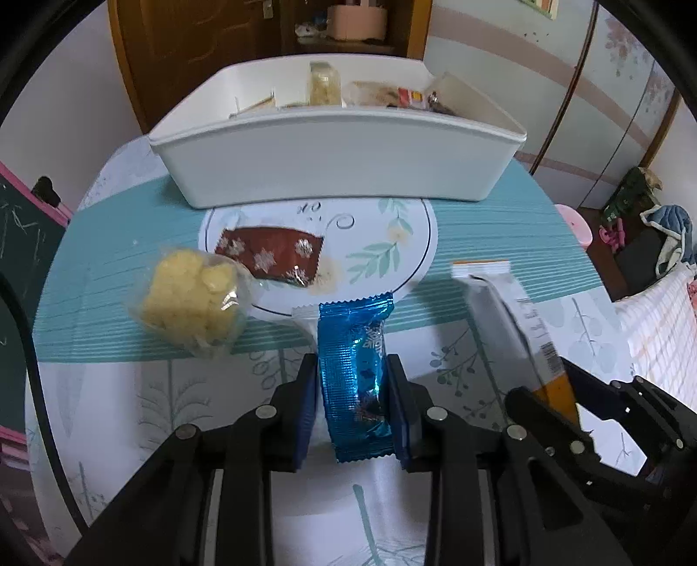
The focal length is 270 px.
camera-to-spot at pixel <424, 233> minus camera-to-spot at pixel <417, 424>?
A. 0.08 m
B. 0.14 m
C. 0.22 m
B
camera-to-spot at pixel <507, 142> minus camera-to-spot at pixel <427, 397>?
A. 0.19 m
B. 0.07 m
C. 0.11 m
B
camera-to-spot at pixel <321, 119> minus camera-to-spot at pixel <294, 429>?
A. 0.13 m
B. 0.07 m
B
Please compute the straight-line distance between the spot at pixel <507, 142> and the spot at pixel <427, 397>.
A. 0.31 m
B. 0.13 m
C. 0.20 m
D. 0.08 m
C
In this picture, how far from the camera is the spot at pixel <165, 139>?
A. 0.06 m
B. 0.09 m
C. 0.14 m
C
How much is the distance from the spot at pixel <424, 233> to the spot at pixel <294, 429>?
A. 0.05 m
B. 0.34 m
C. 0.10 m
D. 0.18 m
D
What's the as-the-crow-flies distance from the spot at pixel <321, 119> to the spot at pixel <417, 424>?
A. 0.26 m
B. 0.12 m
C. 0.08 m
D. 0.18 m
D
